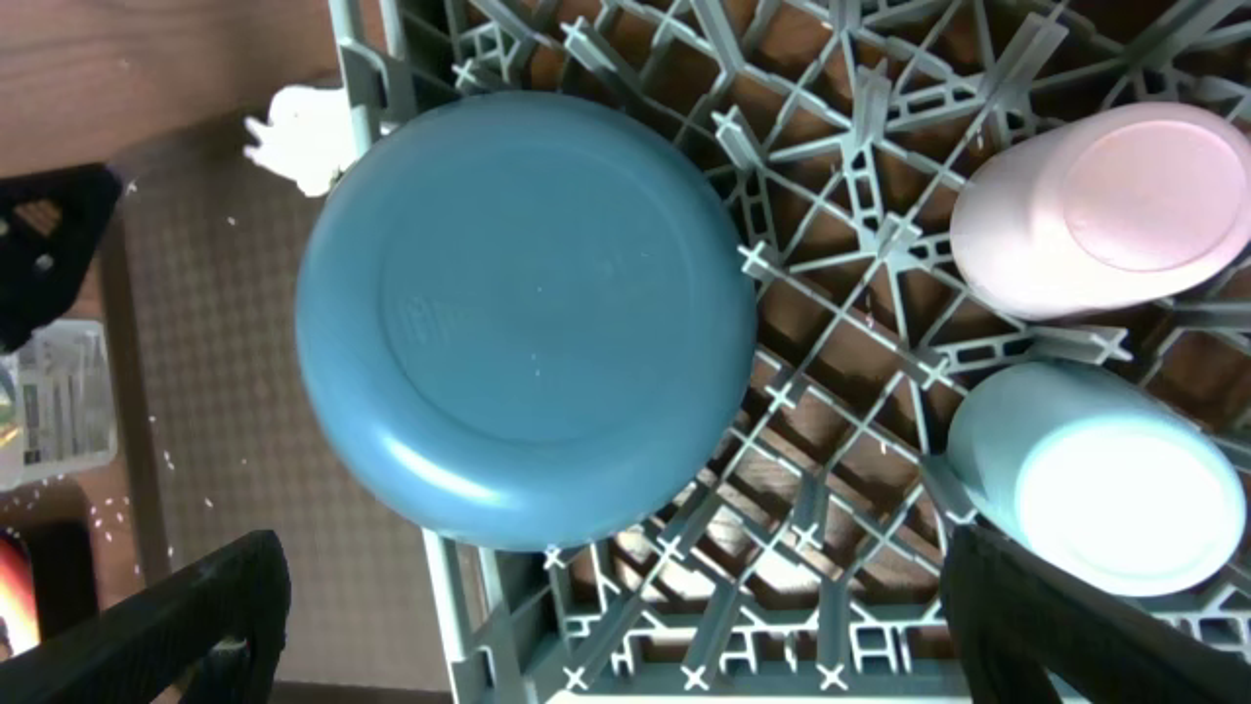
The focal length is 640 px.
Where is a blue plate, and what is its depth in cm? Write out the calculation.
Location: (528, 302)
Endpoints: (296, 320), (753, 320)
Apparent size = 753 - 296 = 457 px
Actual size ≈ 18.0 cm
Distance = focal length × actual size / apparent size = 640 × 18.0 / 457 = 25.2 cm
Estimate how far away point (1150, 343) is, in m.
0.265
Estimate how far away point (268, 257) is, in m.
0.430
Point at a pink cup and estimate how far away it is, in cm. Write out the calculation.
Location: (1101, 218)
Endpoints: (1079, 121), (1131, 303)
Apparent size = √((1131 - 1079)² + (303 - 121)²) = 189 px
Actual size ≈ 5.8 cm
Distance = focal length × actual size / apparent size = 640 × 5.8 / 189 = 19.6 cm
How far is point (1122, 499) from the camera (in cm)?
19.0
